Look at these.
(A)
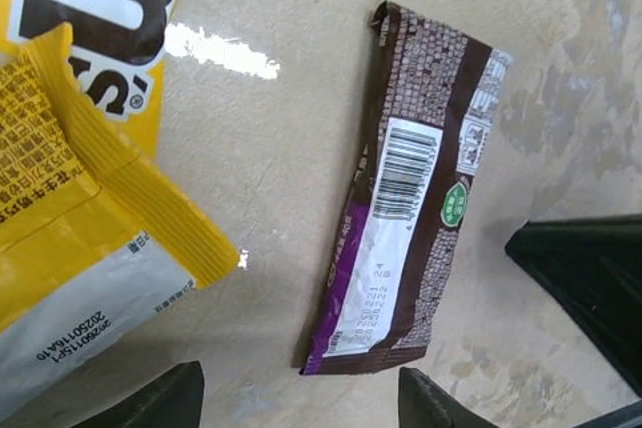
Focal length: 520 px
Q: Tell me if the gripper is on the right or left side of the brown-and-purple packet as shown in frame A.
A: left
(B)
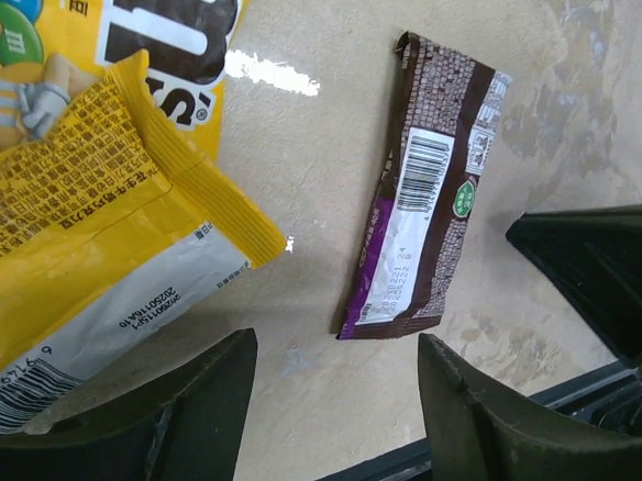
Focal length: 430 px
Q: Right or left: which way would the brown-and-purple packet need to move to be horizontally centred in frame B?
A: left
